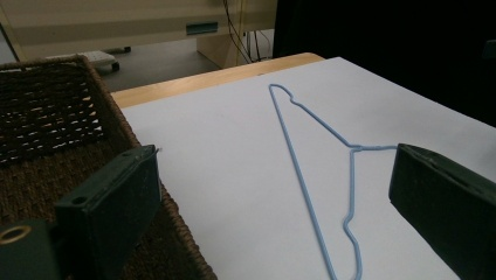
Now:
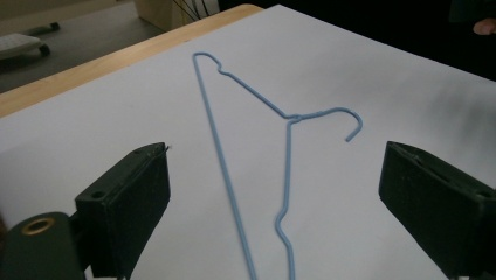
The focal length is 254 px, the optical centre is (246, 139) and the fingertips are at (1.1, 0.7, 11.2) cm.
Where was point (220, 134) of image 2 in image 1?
[295, 149]
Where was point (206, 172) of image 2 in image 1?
[284, 176]
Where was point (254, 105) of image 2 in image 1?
[322, 132]
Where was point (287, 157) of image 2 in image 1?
[351, 176]
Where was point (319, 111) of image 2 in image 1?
[378, 146]
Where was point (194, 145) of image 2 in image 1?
[274, 154]
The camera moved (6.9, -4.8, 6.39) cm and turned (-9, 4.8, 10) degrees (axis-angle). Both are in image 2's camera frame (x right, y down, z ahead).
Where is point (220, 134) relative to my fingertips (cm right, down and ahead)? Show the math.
Match in image 1: (295, 149)
Lens distortion: small
Without the rotation = (295, 149) rotated by (9, -4.8, -10) degrees = (271, 102)
Shift in x = 271 - 220 = 51 px
Pixels from centre = 271 - 246 = 25 px
Depth = (focal length · move right - pixels from centre · move ahead) / shift = (254 · 6.9 - 25 · 6.39) / 51 = (1752.6 - 159.75) / 51 = 1592.85 / 51 = 31.2 cm
Right of the camera = (x - centre x) · depth / focal length = (220 - 246) · 31.2 / 254 = -3.2 cm
Down from the camera = (y - centre y) · depth / focal length = (134 - 139) · 31.2 / 254 = -0.6 cm
Offset = (right, down, depth) - fingertips = (-3.2, -0.6, 31.2) - (1.1, 0.7, 11.2) = (-4.3, -1.3, 20.0) cm
Would closing now pinch that exact spot? no
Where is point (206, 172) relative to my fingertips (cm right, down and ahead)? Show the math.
Match in image 1: (284, 176)
Lens distortion: small
Without the rotation = (284, 176) rotated by (9, -4.8, -10) degrees = (265, 131)
Shift in x = 265 - 206 = 59 px
Pixels from centre = 265 - 246 = 19 px
Depth = (focal length · move right - pixels from centre · move ahead) / shift = (254 · 6.9 - 19 · 6.39) / 59 = (1752.6 - 121.41) / 59 = 1631.19 / 59 = 27.6 cm
Right of the camera = (x - centre x) · depth / focal length = (206 - 246) · 27.6 / 254 = -4.3 cm
Down from the camera = (y - centre y) · depth / focal length = (172 - 139) · 27.6 / 254 = 3.6 cm
Offset = (right, down, depth) - fingertips = (-4.3, 3.6, 27.6) - (1.1, 0.7, 11.2) = (-5.4, 2.9, 16.4) cm
Would closing now pinch that exact spot? no
